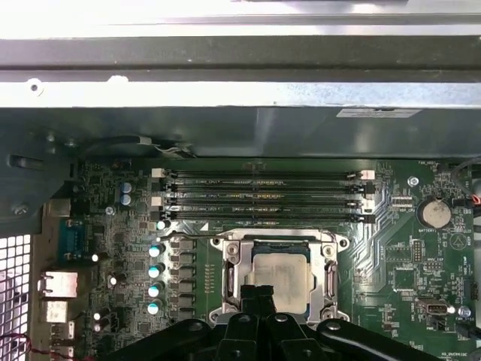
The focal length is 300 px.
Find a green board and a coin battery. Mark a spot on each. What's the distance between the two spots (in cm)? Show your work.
Green board: pixel (391, 249), depth ≈ 21.9 cm
Coin battery: pixel (434, 213), depth ≈ 21.3 cm
Offset in the image plane ≈ 3.9 cm
Depth offset = 21.9 − 21.3 = 0.6 cm
Straight-line distance = √(offset in the image plane² + depth offset²) = √(3.9² + 0.6²) = 3.9 cm
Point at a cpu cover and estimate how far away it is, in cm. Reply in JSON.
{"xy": [328, 280], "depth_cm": 21.3}
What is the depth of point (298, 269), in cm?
21.2
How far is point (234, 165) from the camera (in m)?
0.225
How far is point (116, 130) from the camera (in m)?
0.161
